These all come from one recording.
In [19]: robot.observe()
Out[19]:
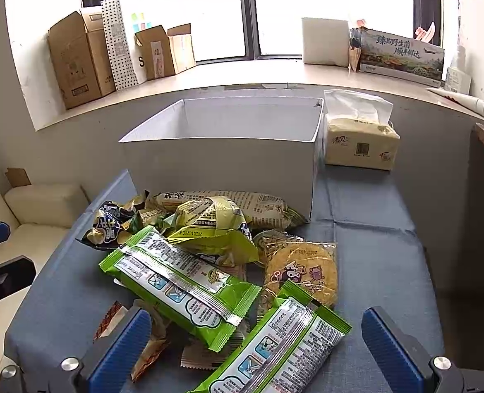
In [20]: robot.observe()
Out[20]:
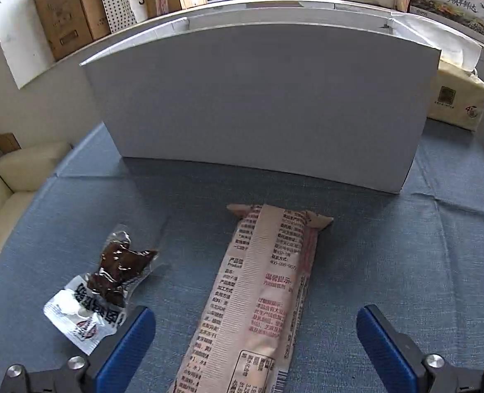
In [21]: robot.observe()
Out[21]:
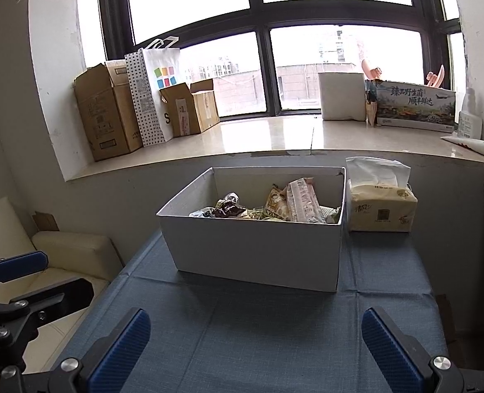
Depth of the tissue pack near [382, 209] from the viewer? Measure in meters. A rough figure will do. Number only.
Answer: 0.42
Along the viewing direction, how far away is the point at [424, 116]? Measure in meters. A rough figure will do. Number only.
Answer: 0.66
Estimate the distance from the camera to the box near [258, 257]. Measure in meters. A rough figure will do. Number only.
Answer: 0.35
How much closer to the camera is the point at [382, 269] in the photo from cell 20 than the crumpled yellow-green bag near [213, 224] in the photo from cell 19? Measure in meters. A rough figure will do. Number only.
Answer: 0.10
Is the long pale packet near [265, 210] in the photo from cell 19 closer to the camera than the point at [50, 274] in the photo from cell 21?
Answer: yep
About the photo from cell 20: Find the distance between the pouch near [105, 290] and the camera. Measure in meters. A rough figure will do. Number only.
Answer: 0.14
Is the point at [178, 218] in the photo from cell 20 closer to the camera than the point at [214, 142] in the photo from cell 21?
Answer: yep
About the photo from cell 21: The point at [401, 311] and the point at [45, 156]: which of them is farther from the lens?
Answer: point at [45, 156]
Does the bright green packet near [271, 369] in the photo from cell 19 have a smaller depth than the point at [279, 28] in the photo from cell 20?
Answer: nope
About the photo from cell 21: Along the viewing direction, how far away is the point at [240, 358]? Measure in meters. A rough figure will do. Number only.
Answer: 0.27
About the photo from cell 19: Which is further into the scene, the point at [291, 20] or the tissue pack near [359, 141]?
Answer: point at [291, 20]
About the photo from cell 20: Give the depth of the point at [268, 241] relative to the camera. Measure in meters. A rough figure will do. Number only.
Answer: 0.13
